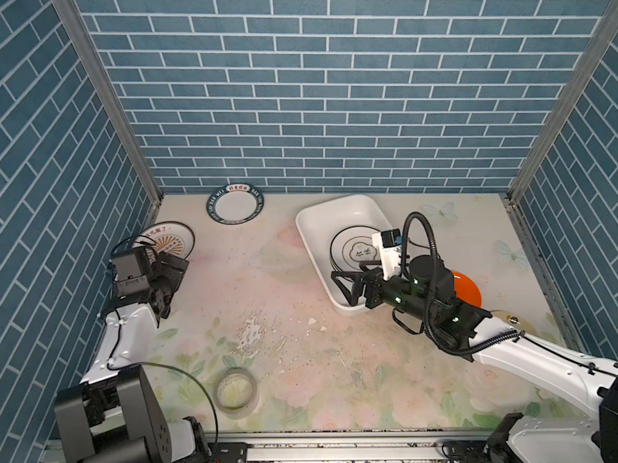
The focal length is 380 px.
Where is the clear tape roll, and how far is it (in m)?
(236, 391), 0.848 m
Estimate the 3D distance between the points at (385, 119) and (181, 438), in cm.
89.3
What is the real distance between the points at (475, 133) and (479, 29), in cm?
30.4
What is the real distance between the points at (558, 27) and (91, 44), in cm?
110.6
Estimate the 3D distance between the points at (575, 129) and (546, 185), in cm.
18.4
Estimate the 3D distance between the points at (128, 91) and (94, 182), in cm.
26.3
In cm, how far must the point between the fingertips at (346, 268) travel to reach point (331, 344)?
24.3
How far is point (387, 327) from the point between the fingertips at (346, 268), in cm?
26.1
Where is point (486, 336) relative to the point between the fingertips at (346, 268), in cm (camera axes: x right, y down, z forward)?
19.5, 7.9, -22.0
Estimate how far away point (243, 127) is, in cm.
109.5
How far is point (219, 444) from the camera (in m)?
0.768
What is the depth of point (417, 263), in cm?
62.9
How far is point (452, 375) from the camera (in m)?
0.871
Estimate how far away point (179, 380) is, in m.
0.867
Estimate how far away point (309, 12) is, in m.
0.852
